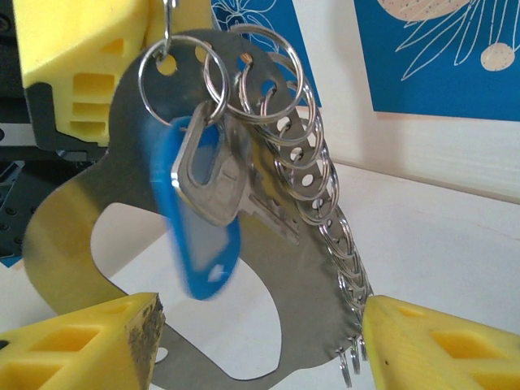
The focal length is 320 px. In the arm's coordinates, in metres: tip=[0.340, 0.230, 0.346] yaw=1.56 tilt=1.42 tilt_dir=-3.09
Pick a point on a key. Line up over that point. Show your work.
Key: at (233, 166)
Going straight down, the gripper lands: below the image
Error right in the image ≈ 0.004 m
Error up in the image ≈ 0.021 m
Image right, in the arm's axes = (cos(yaw), sin(yaw)) = (cos(1.56), sin(1.56)) = (0.011, 1.000)
Image up, in the arm's axes = (-sin(yaw), cos(yaw)) = (-1.000, 0.011)
Move = error right × image right + error up × image up = 0.004 × (0.011, 1.000) + 0.021 × (-1.000, 0.011) = (-0.021, 0.004) m
Target = tip + move = (0.340, 0.230) + (-0.021, 0.004) = (0.319, 0.234) m
Distance to move = √((-0.021)² + 0.004²) = 0.021 m
Lined up before moving (within 0.02 m)? 0.021 ≥ 0.02, so no
